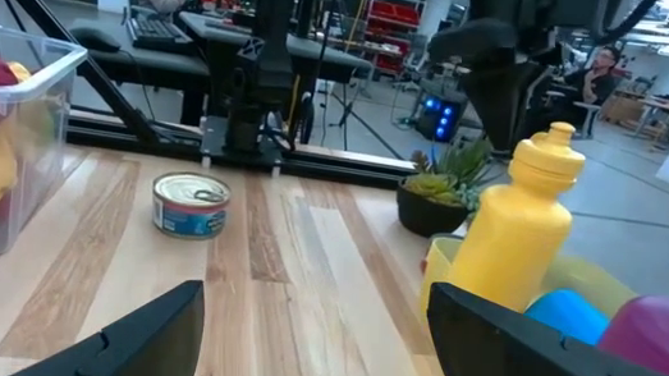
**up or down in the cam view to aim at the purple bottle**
down

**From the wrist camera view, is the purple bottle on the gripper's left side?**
nope

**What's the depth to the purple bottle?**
approx. 21.9 centimetres

